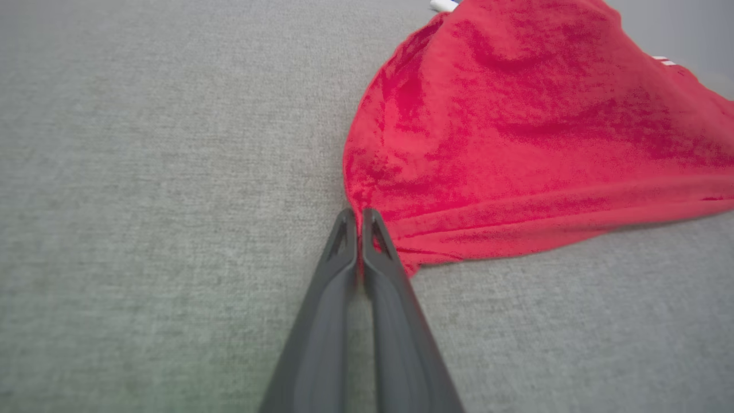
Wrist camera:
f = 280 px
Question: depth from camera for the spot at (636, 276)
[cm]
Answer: Depth: 11.5 cm.

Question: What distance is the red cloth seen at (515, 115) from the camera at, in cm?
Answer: About 15.5 cm from the camera.

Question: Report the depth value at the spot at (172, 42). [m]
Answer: The spot at (172, 42) sits about 0.166 m away.

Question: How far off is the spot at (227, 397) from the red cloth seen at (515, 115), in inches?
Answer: Roughly 6.9 in in a straight line.

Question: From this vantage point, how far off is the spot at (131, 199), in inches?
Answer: Its depth is about 3.9 in.

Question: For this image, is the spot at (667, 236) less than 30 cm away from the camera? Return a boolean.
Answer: True

